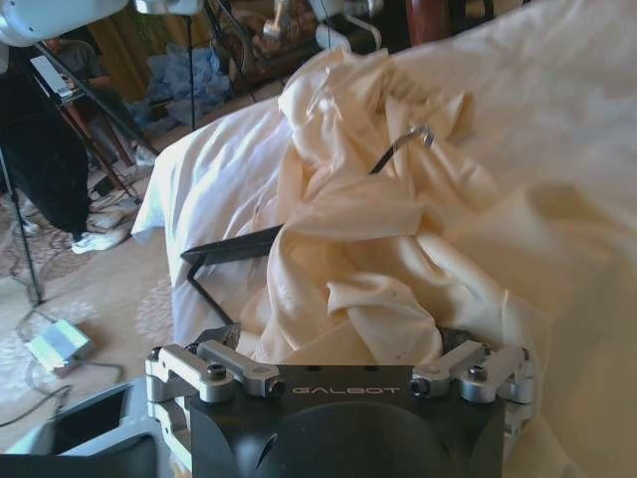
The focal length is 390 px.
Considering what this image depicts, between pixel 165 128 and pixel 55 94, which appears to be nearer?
pixel 55 94

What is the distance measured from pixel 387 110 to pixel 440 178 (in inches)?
6.87

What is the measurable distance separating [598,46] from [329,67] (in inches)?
14.74

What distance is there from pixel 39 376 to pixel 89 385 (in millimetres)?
246

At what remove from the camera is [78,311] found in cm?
154.3

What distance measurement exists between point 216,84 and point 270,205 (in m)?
3.67

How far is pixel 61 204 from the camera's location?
5.742 ft

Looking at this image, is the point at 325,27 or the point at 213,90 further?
the point at 213,90

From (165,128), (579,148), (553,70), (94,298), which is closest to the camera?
(579,148)

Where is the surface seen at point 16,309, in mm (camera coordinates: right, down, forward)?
(-1302, 294, 1685)

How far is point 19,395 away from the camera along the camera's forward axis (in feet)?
4.07

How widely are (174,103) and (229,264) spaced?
11.791 feet

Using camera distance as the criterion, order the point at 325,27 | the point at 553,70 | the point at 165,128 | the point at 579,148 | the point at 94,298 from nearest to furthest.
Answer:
the point at 579,148, the point at 553,70, the point at 94,298, the point at 325,27, the point at 165,128

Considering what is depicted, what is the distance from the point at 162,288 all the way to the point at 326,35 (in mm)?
1996

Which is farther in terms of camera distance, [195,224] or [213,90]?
[213,90]

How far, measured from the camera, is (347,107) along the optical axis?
50.5 centimetres

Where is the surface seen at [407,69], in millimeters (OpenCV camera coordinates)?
(163, -302, 677)

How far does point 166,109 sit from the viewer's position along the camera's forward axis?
364.1cm

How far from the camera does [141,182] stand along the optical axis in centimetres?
261.1

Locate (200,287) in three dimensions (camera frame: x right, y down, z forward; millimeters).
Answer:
(-123, 49, 421)

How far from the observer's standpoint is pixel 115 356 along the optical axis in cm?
125.7

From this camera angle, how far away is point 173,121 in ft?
11.80

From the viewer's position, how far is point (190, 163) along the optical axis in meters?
0.67
